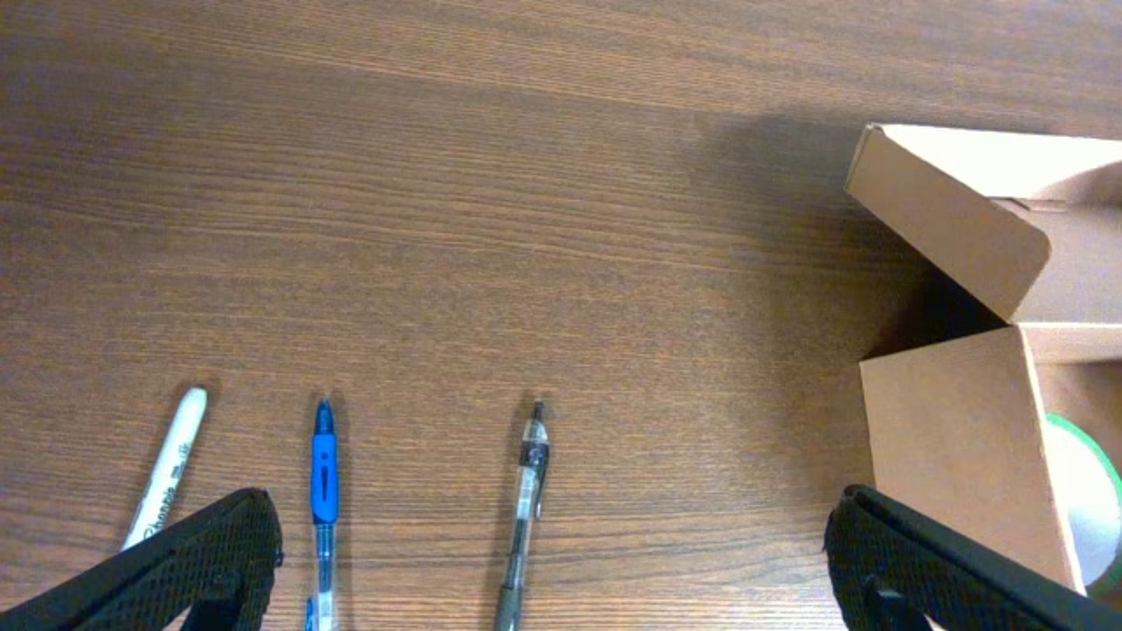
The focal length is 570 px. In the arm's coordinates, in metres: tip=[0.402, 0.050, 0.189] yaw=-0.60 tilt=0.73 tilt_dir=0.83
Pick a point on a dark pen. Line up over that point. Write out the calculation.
Dark pen: pixel (535, 439)
Where the gripper would land: (510, 484)
Gap right in the image ≈ 0.011 m
Gap up in the image ≈ 0.022 m
Image right, in the arm's axes = (cos(yaw), sin(yaw)) = (cos(-0.60), sin(-0.60)) = (0.825, -0.565)
Image up, in the arm's axes = (-sin(yaw), cos(yaw)) = (0.565, 0.825)
Move = gap right × image right + gap up × image up = 0.011 × (0.825, -0.565) + 0.022 × (0.565, 0.825) = (0.022, 0.012) m
New position = tip + move = (0.402, 0.050) + (0.022, 0.012) = (0.424, 0.062) m
Distance to move = √(0.022² + 0.012²) = 0.025 m
Lined up to begin with (within 0.02 m)? 0.025 ≥ 0.02, so no
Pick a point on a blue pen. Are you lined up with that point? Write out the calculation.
Blue pen: pixel (325, 458)
Where the gripper would land: (510, 484)
Gap right in the image ≈ -0.088 m
Gap up in the image ≈ 0.011 m
Image right, in the arm's axes = (cos(yaw), sin(yaw)) = (cos(-0.60), sin(-0.60)) = (0.825, -0.565)
Image up, in the arm's axes = (-sin(yaw), cos(yaw)) = (0.565, 0.825)
Move = gap right × image right + gap up × image up = -0.088 × (0.825, -0.565) + 0.011 × (0.565, 0.825) = (-0.066, 0.059) m
New position = tip + move = (0.402, 0.050) + (-0.066, 0.059) = (0.336, 0.109) m
Distance to move = √((-0.066)² + 0.059²) = 0.089 m
Lined up (within 0.02 m)? 0.089 ≥ 0.02, so no
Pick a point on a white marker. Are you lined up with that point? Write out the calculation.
White marker: pixel (153, 509)
Where the gripper would land: (510, 484)
Gap right in the image ≈ -0.159 m
Gap up in the image ≈ -0.012 m
Image right, in the arm's axes = (cos(yaw), sin(yaw)) = (cos(-0.60), sin(-0.60)) = (0.825, -0.565)
Image up, in the arm's axes = (-sin(yaw), cos(yaw)) = (0.565, 0.825)
Move = gap right × image right + gap up × image up = -0.159 × (0.825, -0.565) + (-0.012) × (0.565, 0.825) = (-0.138, 0.080) m
New position = tip + move = (0.402, 0.050) + (-0.138, 0.080) = (0.264, 0.130) m
Distance to move = √((-0.138)² + 0.080²) = 0.160 m
Lined up (within 0.02 m)? 0.160 ≥ 0.02, so no
